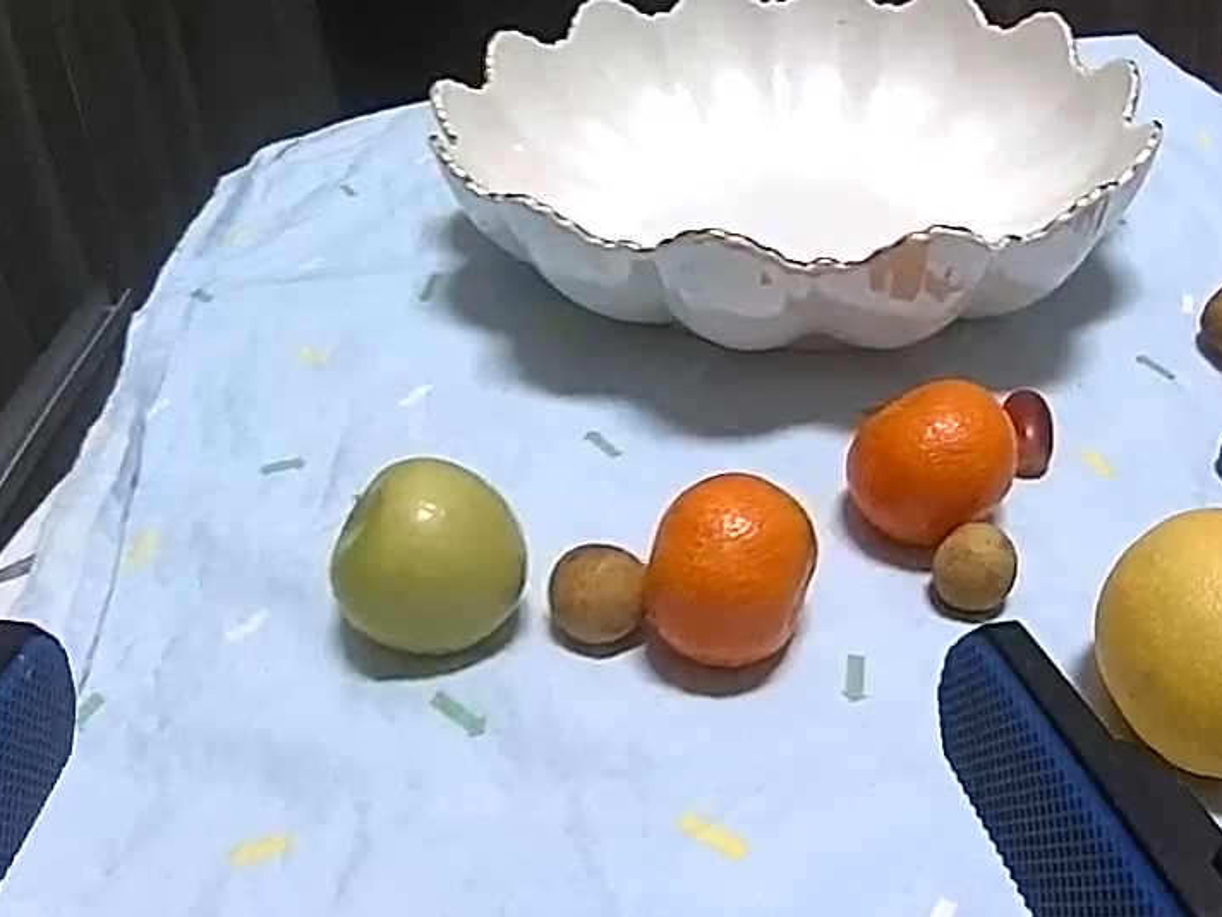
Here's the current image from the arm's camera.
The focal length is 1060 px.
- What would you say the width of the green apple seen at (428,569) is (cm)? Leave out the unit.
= 5
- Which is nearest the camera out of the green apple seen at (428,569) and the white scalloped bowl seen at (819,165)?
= green apple
